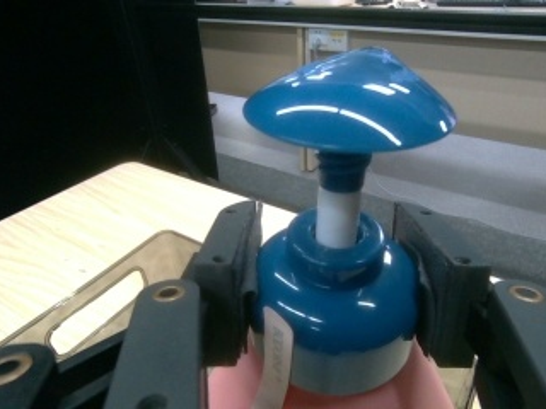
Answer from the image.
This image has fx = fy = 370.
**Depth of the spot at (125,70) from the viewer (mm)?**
1311 millimetres

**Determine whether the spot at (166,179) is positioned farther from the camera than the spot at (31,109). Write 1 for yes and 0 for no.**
0

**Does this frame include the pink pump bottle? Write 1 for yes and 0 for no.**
1

